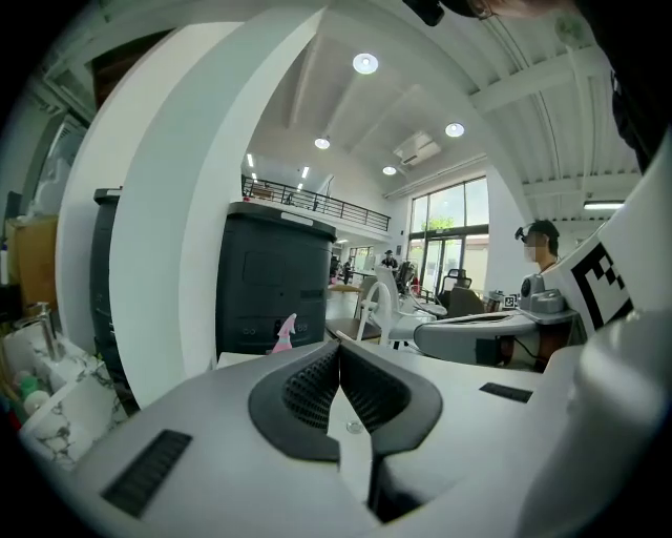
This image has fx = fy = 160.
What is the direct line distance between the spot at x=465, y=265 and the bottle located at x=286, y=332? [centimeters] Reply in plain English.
The direct distance between the spot at x=465, y=265 and the bottle located at x=286, y=332 works out to 533.8cm.
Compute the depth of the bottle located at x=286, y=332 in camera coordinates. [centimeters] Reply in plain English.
The distance between the lens and the bottle located at x=286, y=332 is 44.4cm.
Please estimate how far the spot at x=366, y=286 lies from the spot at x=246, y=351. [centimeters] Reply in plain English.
The estimated distance from the spot at x=246, y=351 to the spot at x=366, y=286 is 129.6cm.
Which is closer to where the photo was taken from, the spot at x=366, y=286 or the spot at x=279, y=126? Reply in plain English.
Looking at the spot at x=366, y=286 and the spot at x=279, y=126, the camera sits closer to the spot at x=366, y=286.
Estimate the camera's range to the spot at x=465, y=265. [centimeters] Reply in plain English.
The spot at x=465, y=265 appears at a camera distance of 399.2cm.
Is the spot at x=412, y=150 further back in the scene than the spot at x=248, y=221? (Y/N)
Y
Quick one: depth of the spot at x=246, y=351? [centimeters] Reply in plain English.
Looking through the camera, the spot at x=246, y=351 is about 55.4cm away.
